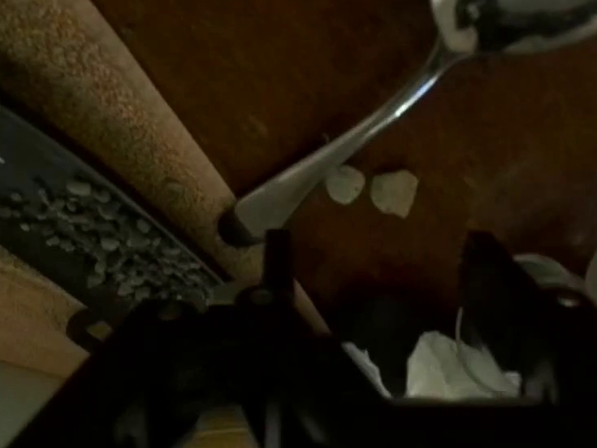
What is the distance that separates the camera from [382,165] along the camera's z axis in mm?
211

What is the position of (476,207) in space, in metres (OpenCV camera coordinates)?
(0.063, -0.006, 0.217)

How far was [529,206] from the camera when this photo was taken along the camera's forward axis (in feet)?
0.69

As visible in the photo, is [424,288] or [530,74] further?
[424,288]

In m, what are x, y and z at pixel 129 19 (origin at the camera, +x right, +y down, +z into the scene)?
(-0.053, -0.064, 0.181)

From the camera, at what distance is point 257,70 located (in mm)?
188

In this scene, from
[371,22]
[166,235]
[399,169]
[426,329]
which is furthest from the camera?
[426,329]

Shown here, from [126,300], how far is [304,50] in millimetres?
178

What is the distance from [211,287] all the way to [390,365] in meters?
0.09

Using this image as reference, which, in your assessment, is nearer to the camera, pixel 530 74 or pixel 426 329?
pixel 530 74

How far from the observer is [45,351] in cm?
42.6

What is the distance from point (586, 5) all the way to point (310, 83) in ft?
0.26

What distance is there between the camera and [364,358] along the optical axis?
0.846 feet

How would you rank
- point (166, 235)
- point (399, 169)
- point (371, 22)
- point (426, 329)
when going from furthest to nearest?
point (426, 329) → point (166, 235) → point (399, 169) → point (371, 22)

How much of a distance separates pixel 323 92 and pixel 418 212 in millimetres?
64

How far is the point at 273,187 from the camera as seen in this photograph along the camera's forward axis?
22.4 centimetres

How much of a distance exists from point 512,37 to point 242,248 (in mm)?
149

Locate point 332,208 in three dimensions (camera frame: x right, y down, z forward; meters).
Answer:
(0.013, -0.006, 0.236)

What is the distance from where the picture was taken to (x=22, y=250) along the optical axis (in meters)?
0.28

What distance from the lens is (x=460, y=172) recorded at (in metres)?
0.21

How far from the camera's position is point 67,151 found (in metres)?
0.20

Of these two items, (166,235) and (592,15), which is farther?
(166,235)

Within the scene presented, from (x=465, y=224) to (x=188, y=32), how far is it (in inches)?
4.76
